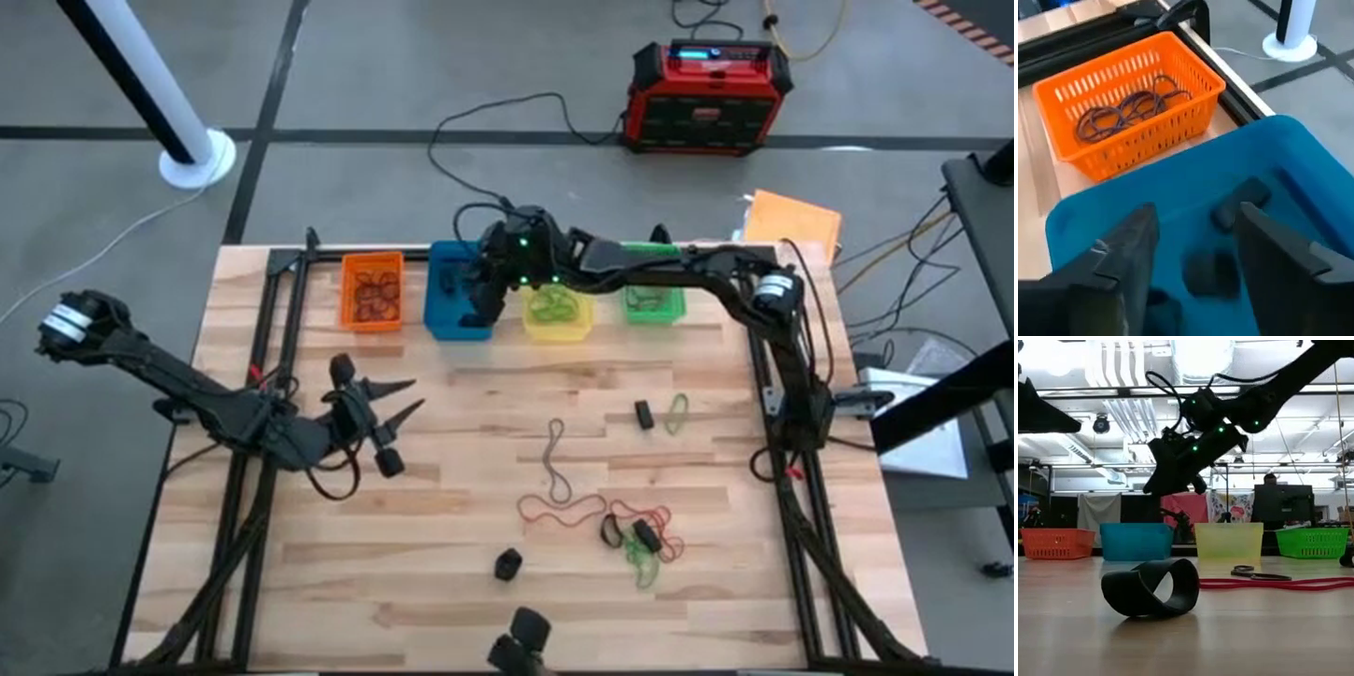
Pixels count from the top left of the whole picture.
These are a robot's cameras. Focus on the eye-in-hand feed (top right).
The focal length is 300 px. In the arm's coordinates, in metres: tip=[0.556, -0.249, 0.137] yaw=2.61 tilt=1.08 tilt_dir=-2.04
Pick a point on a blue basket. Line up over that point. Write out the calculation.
Blue basket: pixel (1322, 186)
Going straight down, the gripper lands at: (1210, 314)
Error right in the image: about 0.085 m
Error up in the image: about 0.069 m
Image right, in the arm's axes = (cos(yaw), sin(yaw)) = (cos(2.61), sin(2.61)) = (-0.862, 0.507)
Image up, in the arm's axes = (-sin(yaw), cos(yaw)) = (-0.507, -0.862)
Move = error right * image right + error up * image up = 0.085 * (-0.862, 0.507) + 0.069 * (-0.507, -0.862) = (-0.108, -0.016) m
Goal = tip + move = (0.556, -0.249) + (-0.108, -0.016) = (0.448, -0.265) m
Distance to move = sqrt((-0.108)^2 + (-0.016)^2) = 0.109 m
Lined up to begin with (within 0.02 m)? 0.109 >= 0.02, so no
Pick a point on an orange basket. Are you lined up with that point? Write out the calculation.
Orange basket: pixel (1126, 112)
Going straight down, the gripper lands at: (1210, 314)
Error right in the image: about -0.071 m
Error up in the image: about 0.198 m
Image right, in the arm's axes = (cos(yaw), sin(yaw)) = (cos(2.61), sin(2.61)) = (-0.862, 0.507)
Image up, in the arm's axes = (-sin(yaw), cos(yaw)) = (-0.507, -0.862)
Move = error right * image right + error up * image up = -0.071 * (-0.862, 0.507) + 0.198 * (-0.507, -0.862) = (-0.039, -0.207) m
Goal = tip + move = (0.556, -0.249) + (-0.039, -0.207) = (0.517, -0.456) m
Distance to move = sqrt((-0.039)^2 + (-0.207)^2) = 0.211 m
Lined up (within 0.02 m)? 0.211 >= 0.02, so no
